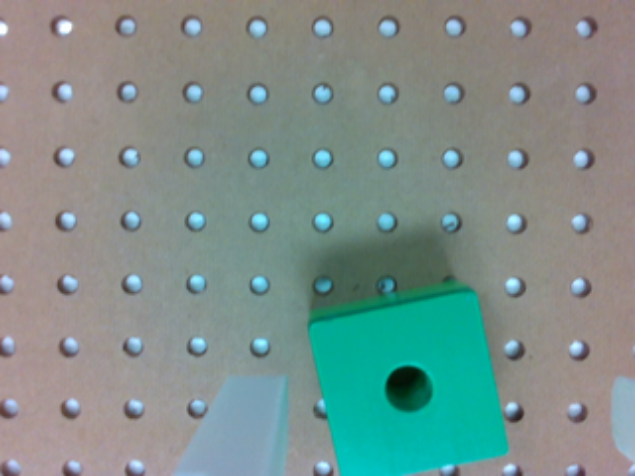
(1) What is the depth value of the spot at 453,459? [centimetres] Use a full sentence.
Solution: The camera is separated from the spot at 453,459 by 21.4 cm.
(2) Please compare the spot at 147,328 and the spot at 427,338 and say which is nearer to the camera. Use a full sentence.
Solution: Of the spot at 147,328 and the spot at 427,338, the one in front from the camera's view is the spot at 427,338.
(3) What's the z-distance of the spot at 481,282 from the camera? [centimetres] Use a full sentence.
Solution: The distance from the camera to the spot at 481,282 is 24.0 cm.
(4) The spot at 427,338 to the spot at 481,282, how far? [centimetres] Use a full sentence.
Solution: The actual distance between the spot at 427,338 and the spot at 481,282 is close to 4.3 cm.
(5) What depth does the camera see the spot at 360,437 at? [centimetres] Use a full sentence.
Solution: Seen from the camera, the spot at 360,437 lies at a depth of 21.3 cm.
